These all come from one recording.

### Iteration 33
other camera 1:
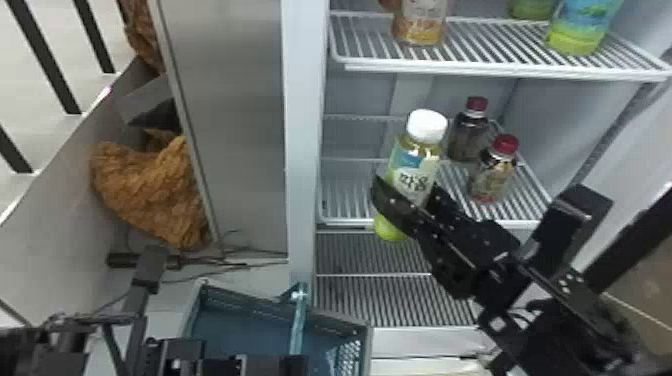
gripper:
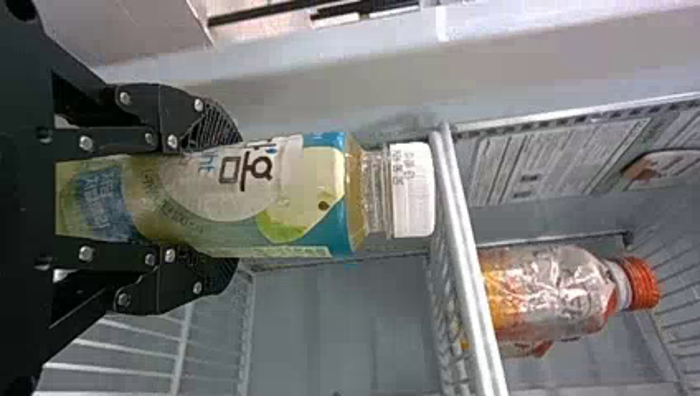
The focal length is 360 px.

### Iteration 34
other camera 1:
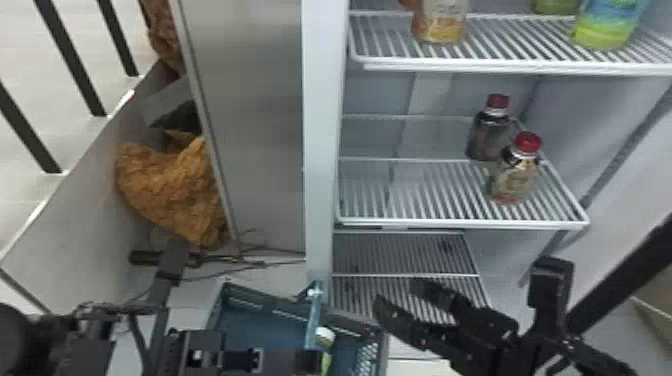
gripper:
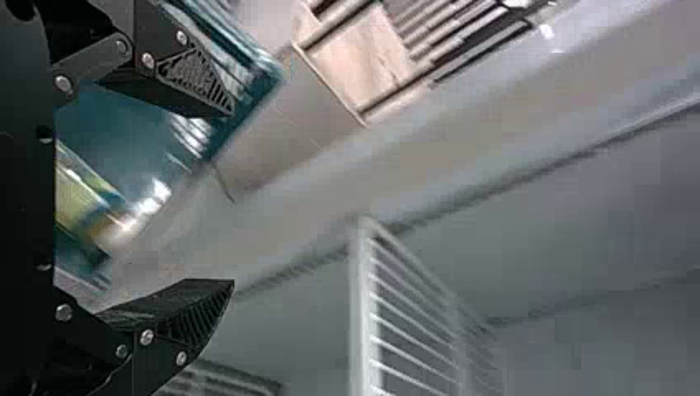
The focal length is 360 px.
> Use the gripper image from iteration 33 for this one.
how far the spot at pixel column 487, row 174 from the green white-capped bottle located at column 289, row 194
The distance is about 280mm.
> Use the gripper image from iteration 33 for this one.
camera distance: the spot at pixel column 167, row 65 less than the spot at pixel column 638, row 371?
yes
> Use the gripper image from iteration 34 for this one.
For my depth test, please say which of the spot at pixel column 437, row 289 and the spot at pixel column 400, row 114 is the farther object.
My answer is the spot at pixel column 437, row 289.
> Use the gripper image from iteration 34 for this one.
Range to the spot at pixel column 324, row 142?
1179mm or so.
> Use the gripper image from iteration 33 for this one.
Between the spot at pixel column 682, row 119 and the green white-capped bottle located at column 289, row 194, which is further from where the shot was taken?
The spot at pixel column 682, row 119 is farther.
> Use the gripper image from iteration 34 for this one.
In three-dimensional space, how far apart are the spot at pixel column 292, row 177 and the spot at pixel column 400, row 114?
My estimate is 115mm.
